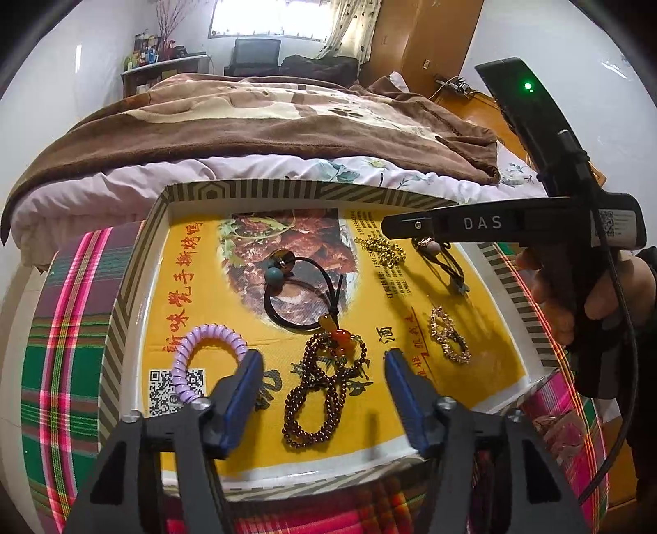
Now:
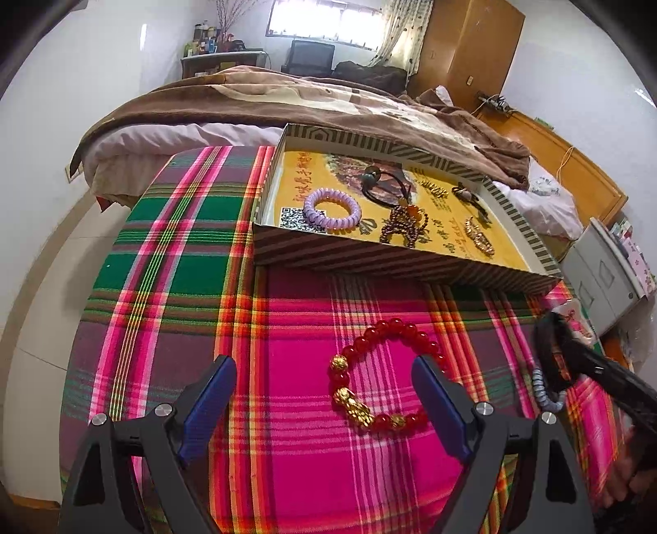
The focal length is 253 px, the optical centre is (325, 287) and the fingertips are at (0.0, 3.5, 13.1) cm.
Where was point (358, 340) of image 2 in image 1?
out of view
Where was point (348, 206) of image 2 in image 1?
[236, 356]
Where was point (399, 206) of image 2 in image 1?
[320, 331]
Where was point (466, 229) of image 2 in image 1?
[430, 328]
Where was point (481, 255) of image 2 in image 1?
[451, 371]
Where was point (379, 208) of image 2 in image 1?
[288, 337]
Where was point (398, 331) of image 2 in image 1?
out of view
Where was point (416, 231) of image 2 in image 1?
[348, 373]
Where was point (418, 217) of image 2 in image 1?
[349, 348]
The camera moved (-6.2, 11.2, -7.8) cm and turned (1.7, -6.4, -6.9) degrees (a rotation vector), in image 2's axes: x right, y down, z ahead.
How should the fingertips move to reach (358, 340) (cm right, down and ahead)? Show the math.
In image 1: out of view, so can't triangulate
Depth by eye ≈ 14.0 cm
Right of the camera = (x - centre x) * depth / focal length = (358 - 325) * 14.0 / 253 = 1.8 cm
Down from the camera = (y - centre y) * depth / focal length = (340 - 287) * 14.0 / 253 = 2.9 cm
Offset = (right, down, depth) - fingertips = (1.8, 2.9, 14.0) - (0.0, 3.5, 13.1) = (1.8, -0.6, 0.9) cm
Is that point where the fingertips would close? maybe
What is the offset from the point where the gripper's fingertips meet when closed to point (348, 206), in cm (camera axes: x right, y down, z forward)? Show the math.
In image 1: (236, 356)
Lens distortion: small
Corrected for the turn = (236, 356) rotated by (-1.7, 6.4, 6.9) degrees = (258, 352)
Shift in y = 352 - 206 = 146 px
Pixels from centre = 352 - 287 = 65 px
Depth = (focal length * move down - pixels from centre * move ahead) / shift = (253 * 11.2 - 65 * (-7.8)) / 146 = (2833.6 - (-507)) / 146 = 3340.6 / 146 = 22.9 cm
Right of the camera ≈ 2.1 cm
Down from the camera ≈ -7.6 cm
Offset = (right, down, depth) - fingertips = (2.1, -7.6, 22.9) - (0.0, 3.5, 13.1) = (2.1, -11.1, 9.8) cm
Is that point where the fingertips would close? no
